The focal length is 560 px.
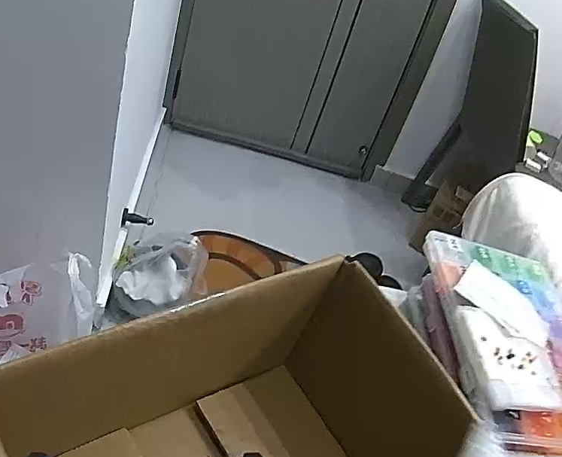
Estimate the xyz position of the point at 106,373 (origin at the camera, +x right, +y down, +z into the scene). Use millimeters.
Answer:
(-75, 62, 227)

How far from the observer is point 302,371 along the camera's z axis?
338 millimetres

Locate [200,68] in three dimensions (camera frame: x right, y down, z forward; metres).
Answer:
(-0.243, -0.533, 1.790)

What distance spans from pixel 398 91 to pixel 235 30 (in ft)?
1.830

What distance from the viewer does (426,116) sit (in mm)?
1863

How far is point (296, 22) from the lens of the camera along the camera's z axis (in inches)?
66.37

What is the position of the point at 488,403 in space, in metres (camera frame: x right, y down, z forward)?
(0.131, 0.098, 0.315)

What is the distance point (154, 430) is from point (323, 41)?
1611 millimetres

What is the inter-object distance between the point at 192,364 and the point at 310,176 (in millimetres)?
1676

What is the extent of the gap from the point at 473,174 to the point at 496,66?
0.348 metres

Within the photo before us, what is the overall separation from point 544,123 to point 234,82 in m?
1.100

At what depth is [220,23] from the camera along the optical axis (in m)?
1.695

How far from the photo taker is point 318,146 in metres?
1.957

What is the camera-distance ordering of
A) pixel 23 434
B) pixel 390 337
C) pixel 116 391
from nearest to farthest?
pixel 23 434, pixel 116 391, pixel 390 337

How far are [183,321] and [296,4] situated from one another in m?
1.591

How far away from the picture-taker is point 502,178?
1.366 meters

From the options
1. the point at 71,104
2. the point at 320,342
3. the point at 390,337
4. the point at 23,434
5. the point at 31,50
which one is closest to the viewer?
the point at 23,434

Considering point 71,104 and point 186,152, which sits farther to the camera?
point 186,152

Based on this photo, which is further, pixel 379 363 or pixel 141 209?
pixel 141 209

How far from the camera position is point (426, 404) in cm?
27.0

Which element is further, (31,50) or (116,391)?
(31,50)

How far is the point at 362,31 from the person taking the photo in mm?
1691

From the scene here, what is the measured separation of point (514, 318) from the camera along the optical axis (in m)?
0.377
